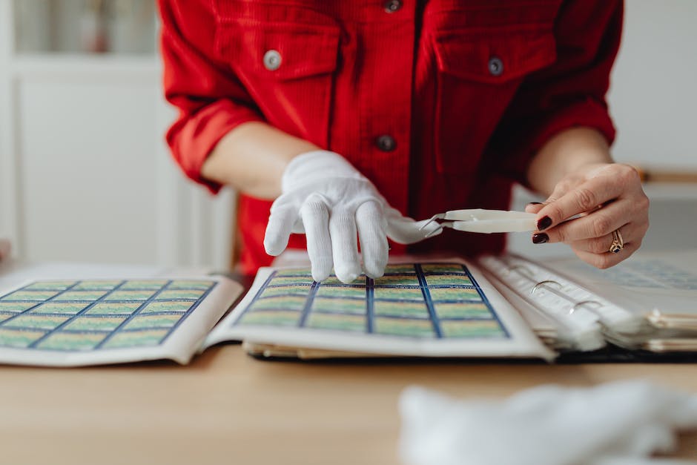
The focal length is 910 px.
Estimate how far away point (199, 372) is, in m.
0.724
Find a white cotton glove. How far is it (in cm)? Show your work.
Location: (337, 217)
Opposite edges: (282, 189), (417, 241)
Size in the image = sqrt((417 - 282)^2 + (241 - 189)^2) = 145 px
Real size ≈ 13.7 cm
Distance from the camera = focal length * real size / size in the image = 910 * 13.7 / 145 = 86.0 cm
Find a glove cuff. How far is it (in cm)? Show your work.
Location: (316, 169)
Opposite edges: (283, 173), (351, 164)
Size in the image = sqrt((351 - 283)^2 + (173 - 164)^2) = 69 px
Real size ≈ 6.9 cm
Distance from the camera = focal length * real size / size in the image = 910 * 6.9 / 69 = 91.0 cm
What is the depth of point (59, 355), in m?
0.723
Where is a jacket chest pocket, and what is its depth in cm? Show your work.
Location: (480, 87)
Opposite edges: (437, 168), (514, 27)
Size in the image = sqrt((514 - 437)^2 + (168 - 27)^2) = 161 px
Real size ≈ 18.5 cm
Distance from the camera = focal length * real size / size in the image = 910 * 18.5 / 161 = 104.6 cm
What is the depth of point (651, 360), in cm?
73.6
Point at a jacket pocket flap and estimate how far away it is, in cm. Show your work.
Location: (493, 53)
Opposite edges: (437, 55), (555, 51)
Size in the image = sqrt((555 - 437)^2 + (55 - 51)^2) = 118 px
Real size ≈ 13.6 cm
Distance from the camera = focal length * real size / size in the image = 910 * 13.6 / 118 = 104.9 cm
